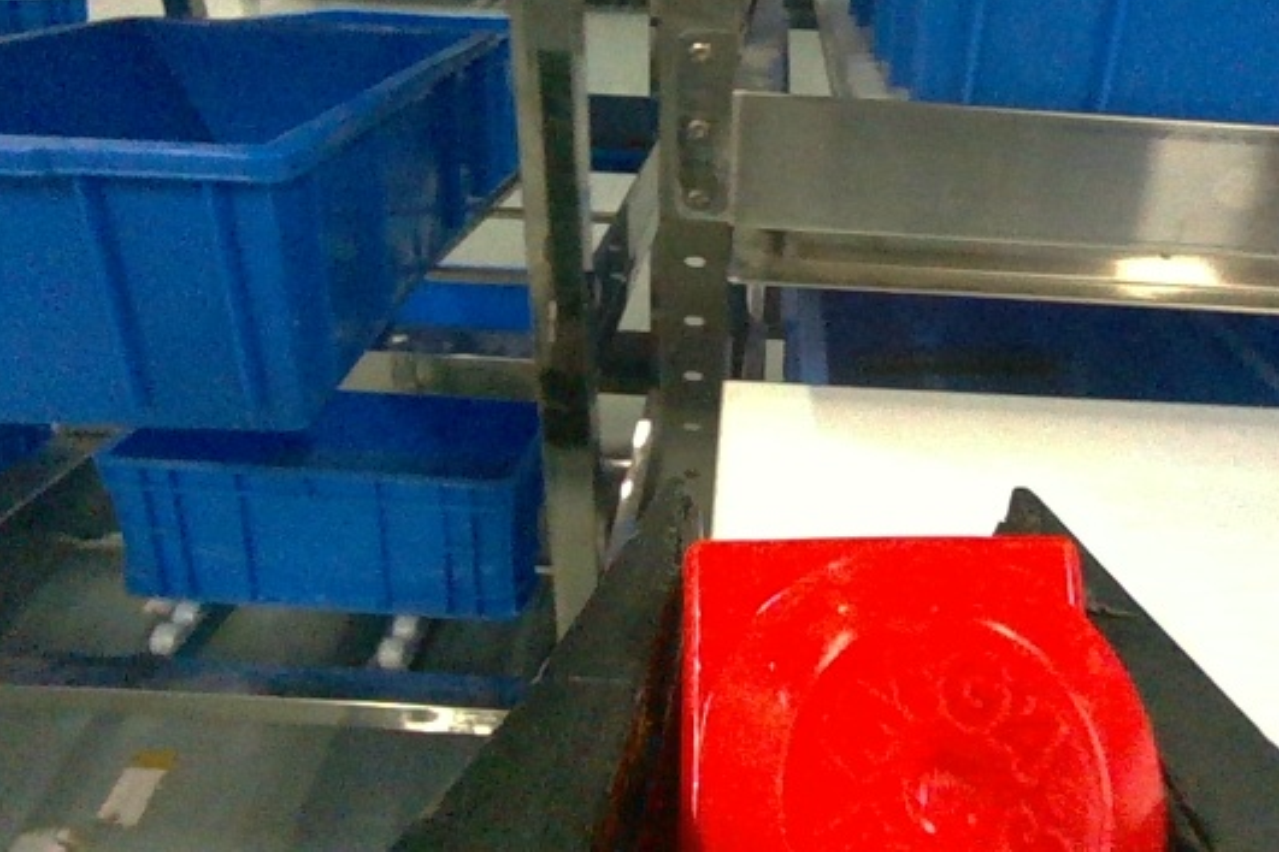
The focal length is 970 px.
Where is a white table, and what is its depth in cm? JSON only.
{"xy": [1126, 465], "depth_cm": 49.6}
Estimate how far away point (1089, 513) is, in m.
0.47
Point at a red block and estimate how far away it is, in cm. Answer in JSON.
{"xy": [902, 711], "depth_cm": 6.3}
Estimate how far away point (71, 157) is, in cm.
46.3
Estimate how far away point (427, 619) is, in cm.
96.2
